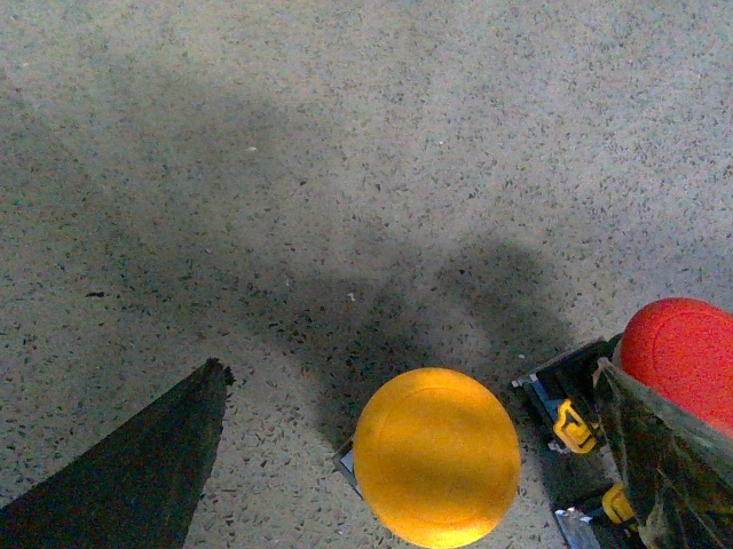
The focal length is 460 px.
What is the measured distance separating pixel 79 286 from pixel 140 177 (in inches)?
2.17

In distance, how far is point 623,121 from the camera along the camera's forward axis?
0.791 feet

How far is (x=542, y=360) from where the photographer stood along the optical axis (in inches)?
7.37

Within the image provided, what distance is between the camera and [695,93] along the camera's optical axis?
0.834ft

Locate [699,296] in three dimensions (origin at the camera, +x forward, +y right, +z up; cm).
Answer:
(20.3, 14.9, -0.7)

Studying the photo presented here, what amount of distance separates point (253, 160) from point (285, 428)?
0.122 metres

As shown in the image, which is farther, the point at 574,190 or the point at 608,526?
the point at 574,190

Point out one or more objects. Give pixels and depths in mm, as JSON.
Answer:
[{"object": "yellow button", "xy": [435, 455], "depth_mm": 97}, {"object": "red-capped button", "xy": [684, 357], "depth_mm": 110}, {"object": "grey speckled table", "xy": [344, 149], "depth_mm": 220}]

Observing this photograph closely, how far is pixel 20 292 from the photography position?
0.594 feet

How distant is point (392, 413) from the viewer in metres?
0.102

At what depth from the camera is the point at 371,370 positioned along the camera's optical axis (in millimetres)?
180

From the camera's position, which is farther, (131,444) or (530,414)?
(530,414)

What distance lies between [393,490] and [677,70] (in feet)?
0.956

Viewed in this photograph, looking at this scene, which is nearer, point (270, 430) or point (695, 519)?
point (695, 519)

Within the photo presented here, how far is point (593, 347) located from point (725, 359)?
4.4 cm

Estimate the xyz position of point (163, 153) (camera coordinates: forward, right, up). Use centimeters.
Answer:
(21.1, -9.4, 5.9)

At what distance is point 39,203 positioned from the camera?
197 mm

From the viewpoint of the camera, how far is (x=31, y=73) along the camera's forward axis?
224 mm
